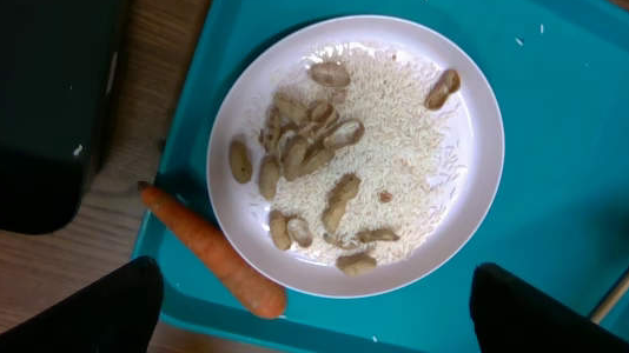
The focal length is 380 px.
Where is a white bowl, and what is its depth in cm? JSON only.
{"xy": [315, 280], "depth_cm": 26.3}
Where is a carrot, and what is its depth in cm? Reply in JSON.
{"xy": [260, 294], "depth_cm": 24.6}
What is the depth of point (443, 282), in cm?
29.7
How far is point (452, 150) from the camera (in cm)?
25.5
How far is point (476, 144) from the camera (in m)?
0.253
